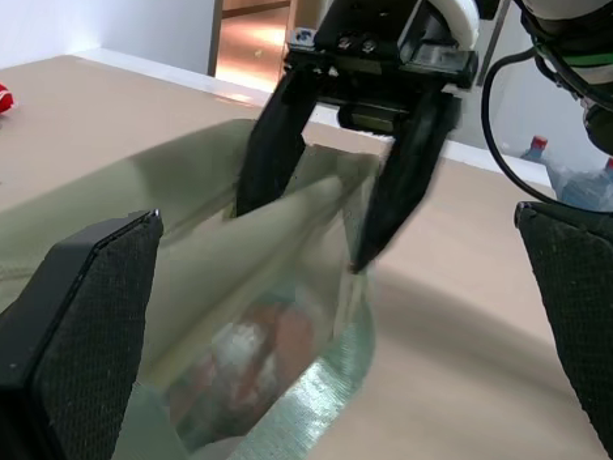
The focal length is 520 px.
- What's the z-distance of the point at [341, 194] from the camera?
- 204 millimeters
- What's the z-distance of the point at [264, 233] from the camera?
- 166 millimeters
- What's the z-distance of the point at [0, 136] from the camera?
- 530 millimeters
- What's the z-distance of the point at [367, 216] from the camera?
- 191 millimeters
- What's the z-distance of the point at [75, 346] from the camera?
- 66 millimeters
